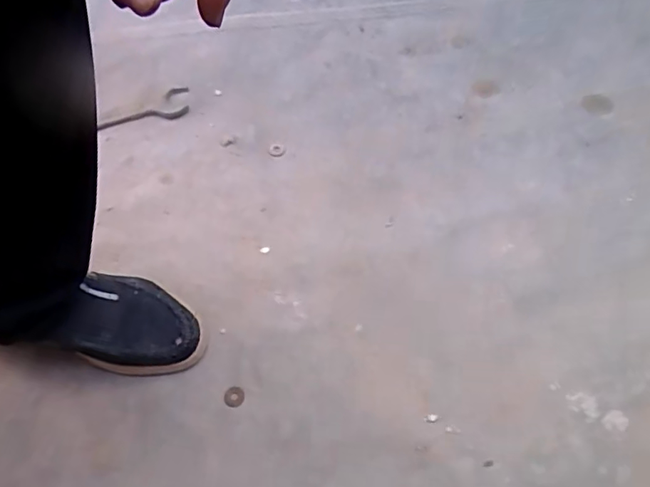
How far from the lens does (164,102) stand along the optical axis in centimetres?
74.6

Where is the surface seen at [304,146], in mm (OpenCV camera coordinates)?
(-28, -132, 707)

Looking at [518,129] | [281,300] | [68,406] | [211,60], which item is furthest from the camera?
[211,60]

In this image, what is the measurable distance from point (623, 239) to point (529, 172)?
138 mm

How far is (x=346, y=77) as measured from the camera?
757mm

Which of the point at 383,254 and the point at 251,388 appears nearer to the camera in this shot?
the point at 251,388

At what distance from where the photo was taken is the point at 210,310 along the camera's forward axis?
603mm

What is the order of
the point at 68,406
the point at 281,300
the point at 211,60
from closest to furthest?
the point at 68,406 < the point at 281,300 < the point at 211,60

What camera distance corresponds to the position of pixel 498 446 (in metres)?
0.533

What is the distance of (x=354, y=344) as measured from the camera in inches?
23.19

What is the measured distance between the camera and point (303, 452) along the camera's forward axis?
0.528 m

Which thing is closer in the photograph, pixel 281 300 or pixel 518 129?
pixel 281 300

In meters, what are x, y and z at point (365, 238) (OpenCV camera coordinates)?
(0.050, -0.007, 0.646)

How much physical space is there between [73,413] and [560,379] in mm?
513

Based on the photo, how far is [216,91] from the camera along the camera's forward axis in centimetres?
75.6

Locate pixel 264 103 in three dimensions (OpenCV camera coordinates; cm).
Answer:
(-8.7, -20.0, 74.5)

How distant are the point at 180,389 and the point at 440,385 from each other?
0.278 metres

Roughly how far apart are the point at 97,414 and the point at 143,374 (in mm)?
57

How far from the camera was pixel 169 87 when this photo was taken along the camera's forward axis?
76.1cm

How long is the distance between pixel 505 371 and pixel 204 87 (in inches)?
21.84

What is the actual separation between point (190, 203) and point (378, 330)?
0.288 m

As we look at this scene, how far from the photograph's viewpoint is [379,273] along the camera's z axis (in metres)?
0.629

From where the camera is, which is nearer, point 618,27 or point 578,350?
point 578,350
